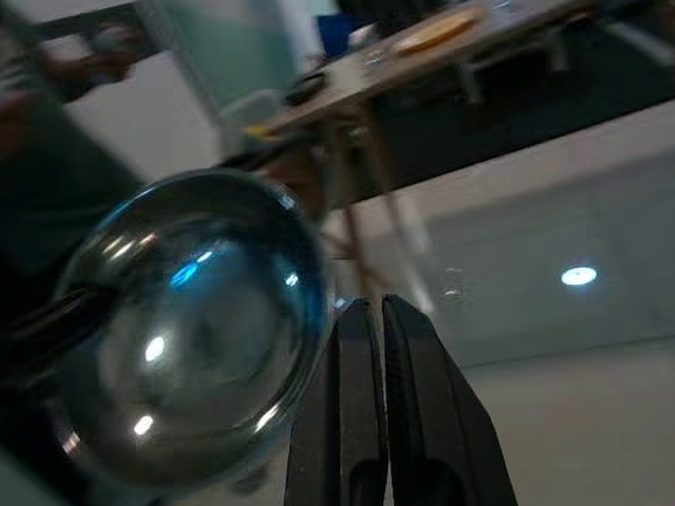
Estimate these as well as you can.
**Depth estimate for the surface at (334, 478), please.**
About 67 mm

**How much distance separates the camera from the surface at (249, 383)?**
About 227 mm

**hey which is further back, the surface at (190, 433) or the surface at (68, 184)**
The surface at (68, 184)

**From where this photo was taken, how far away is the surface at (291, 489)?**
About 68 mm

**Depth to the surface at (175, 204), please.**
About 262 mm

